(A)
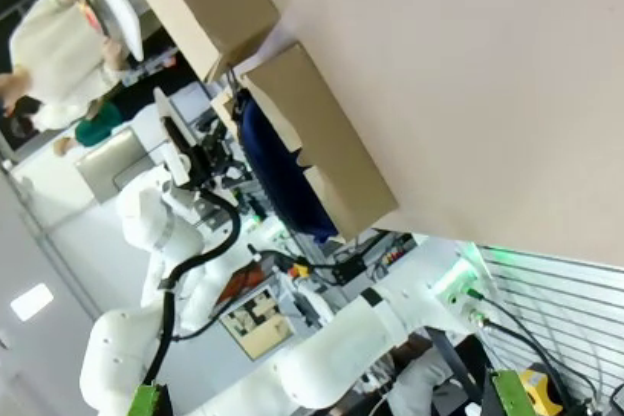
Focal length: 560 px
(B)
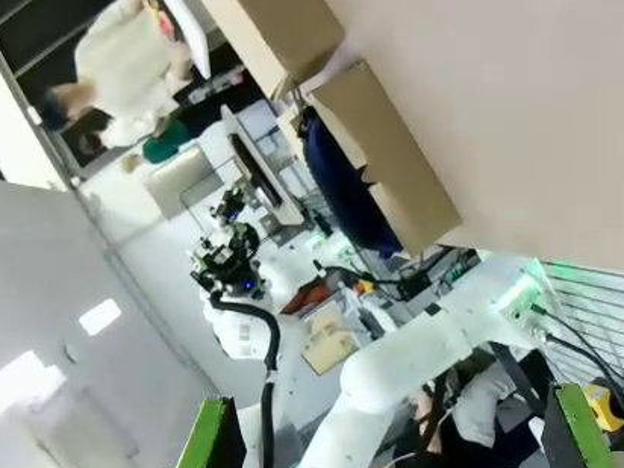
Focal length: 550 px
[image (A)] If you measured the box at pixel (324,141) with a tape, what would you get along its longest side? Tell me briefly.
Tip to tip, the box at pixel (324,141) measures about 237 mm.
